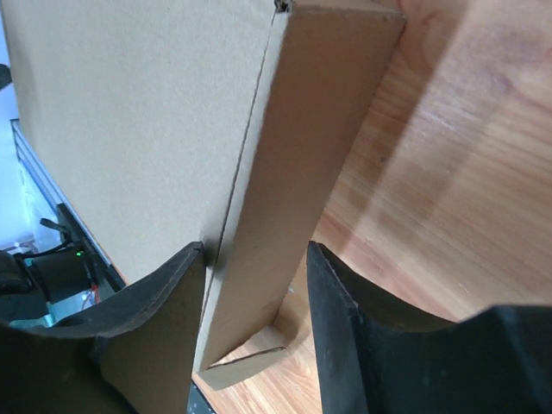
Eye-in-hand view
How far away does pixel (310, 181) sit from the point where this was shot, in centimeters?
14.9
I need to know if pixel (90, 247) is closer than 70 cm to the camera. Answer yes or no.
Yes
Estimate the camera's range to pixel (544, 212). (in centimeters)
11.8
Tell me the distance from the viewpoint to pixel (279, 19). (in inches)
3.5
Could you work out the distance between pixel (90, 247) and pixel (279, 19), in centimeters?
46.2
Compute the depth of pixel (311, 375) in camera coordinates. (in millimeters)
227
